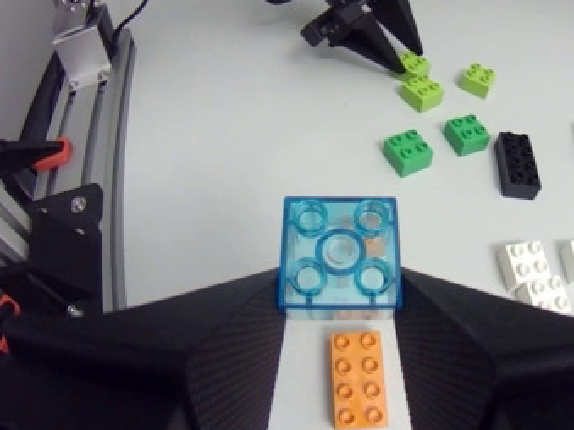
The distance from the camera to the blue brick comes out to 0.106 m.
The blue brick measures 0.033 m across.
